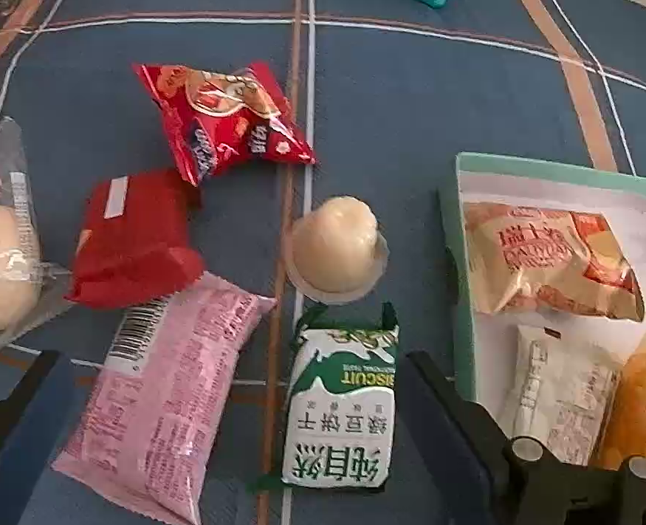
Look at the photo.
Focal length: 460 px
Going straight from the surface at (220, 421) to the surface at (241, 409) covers 1 cm.
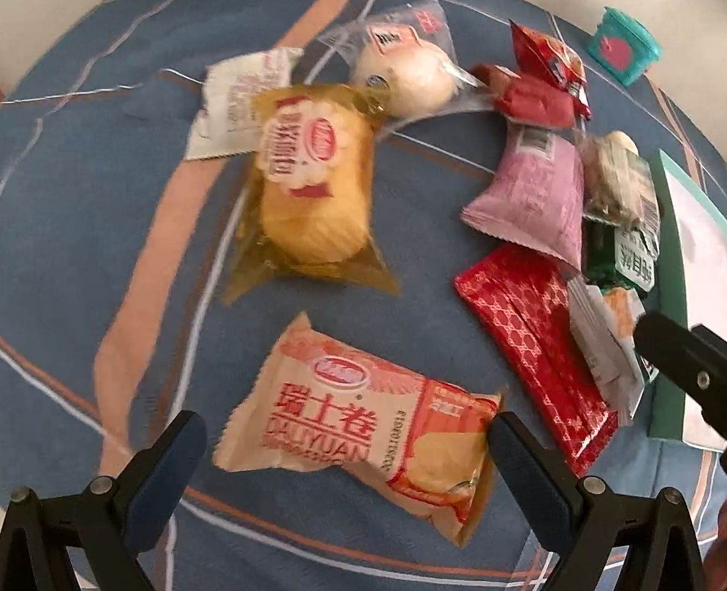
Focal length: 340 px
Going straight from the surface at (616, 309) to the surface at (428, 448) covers 10 cm.
